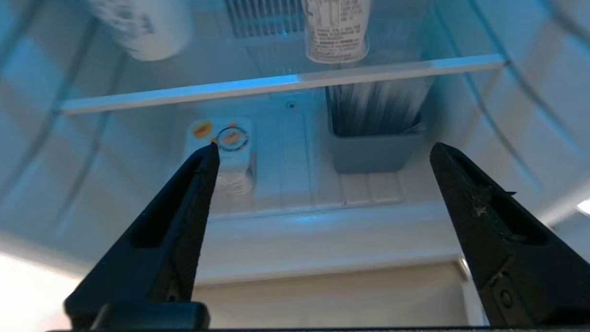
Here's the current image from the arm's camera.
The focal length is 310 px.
**Question:** please estimate depth for the surface at (x=412, y=167)
Options: 15.3 cm | 32.5 cm
**Answer:** 32.5 cm

**Question:** please estimate depth for the surface at (x=317, y=253)
Options: 30.1 cm | 8.3 cm | 4.4 cm | 15.8 cm
**Answer:** 30.1 cm

**Question:** please estimate depth for the surface at (x=250, y=255)
Options: 132.2 cm | 30.7 cm | 63.7 cm
**Answer:** 30.7 cm

